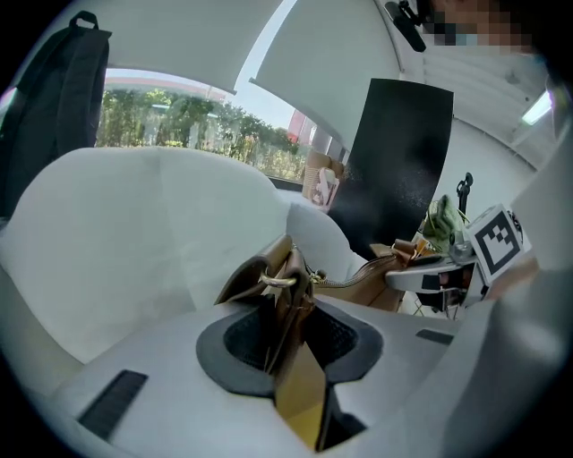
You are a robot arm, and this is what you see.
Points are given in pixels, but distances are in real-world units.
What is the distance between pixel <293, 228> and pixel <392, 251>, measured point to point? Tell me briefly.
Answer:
That's roughly 19.1 centimetres.
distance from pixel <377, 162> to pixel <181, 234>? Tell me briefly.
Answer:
60.1 centimetres or so.
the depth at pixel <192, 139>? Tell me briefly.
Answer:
Depth: 40.4 centimetres.
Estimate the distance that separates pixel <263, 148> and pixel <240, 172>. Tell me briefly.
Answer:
Approximately 51.8 centimetres.
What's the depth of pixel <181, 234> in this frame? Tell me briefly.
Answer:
It's roughly 14.1 centimetres from the lens.
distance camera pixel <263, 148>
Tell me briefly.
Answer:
Roughly 61.9 centimetres from the viewpoint.
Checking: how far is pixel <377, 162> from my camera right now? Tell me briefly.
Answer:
42.0 centimetres or so.
